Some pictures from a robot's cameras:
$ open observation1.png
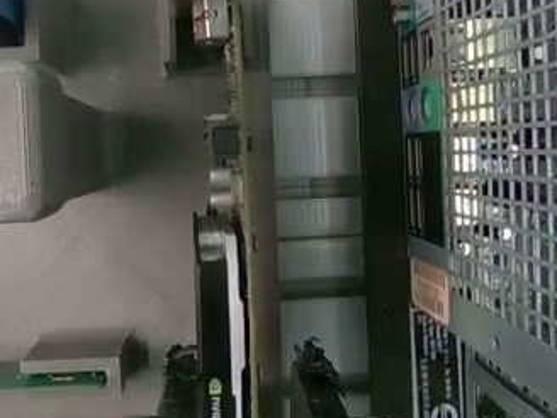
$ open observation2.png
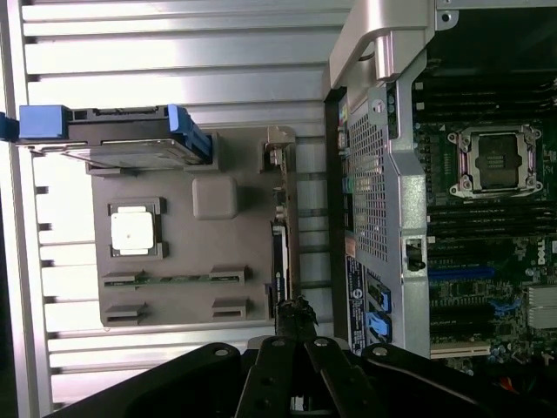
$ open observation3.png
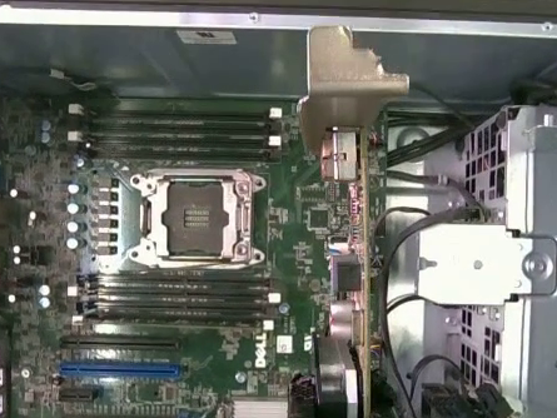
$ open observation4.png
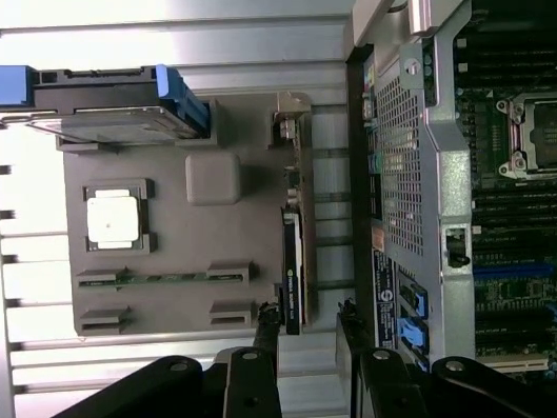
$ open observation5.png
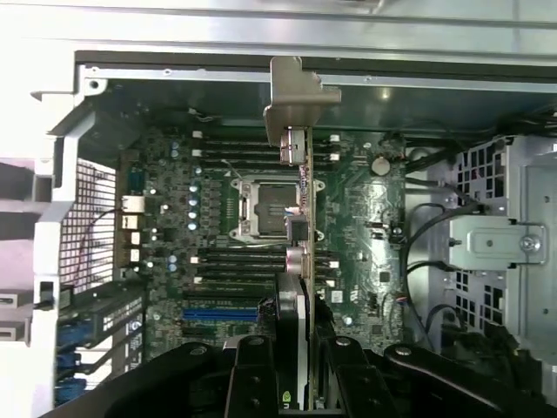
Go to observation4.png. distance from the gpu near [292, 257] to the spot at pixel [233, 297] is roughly 9.9 centimetres
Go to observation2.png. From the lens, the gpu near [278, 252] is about 29.7 centimetres away.
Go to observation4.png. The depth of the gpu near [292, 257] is 29.6 centimetres.
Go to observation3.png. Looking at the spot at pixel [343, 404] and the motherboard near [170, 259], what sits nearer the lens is the spot at pixel [343, 404].
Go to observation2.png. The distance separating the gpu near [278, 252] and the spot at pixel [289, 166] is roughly 11.3 centimetres.
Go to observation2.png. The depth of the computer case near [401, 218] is 21.0 centimetres.
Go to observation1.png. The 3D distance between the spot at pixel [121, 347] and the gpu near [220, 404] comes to 6.9 centimetres.
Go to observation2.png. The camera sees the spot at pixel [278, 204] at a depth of 30.6 centimetres.
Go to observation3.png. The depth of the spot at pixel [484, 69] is 29.2 centimetres.
